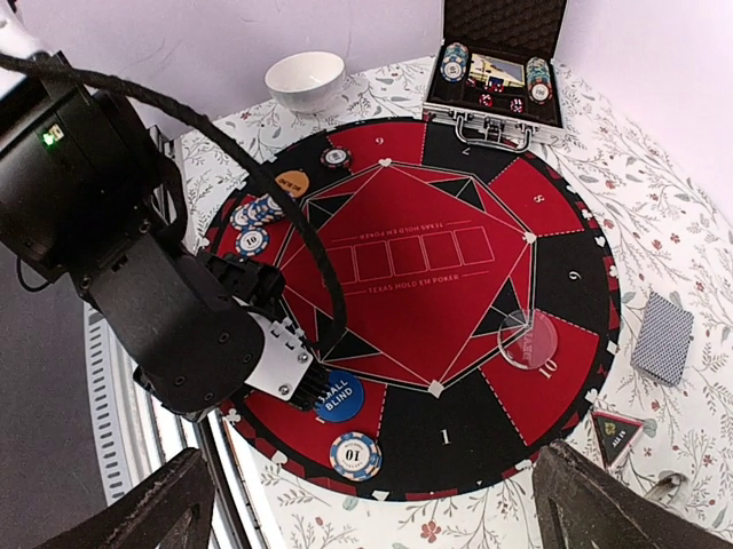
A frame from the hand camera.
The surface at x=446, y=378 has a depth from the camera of 34.3cm.
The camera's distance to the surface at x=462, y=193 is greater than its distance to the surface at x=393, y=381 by 10.6cm.
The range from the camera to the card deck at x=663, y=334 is 32.0cm.
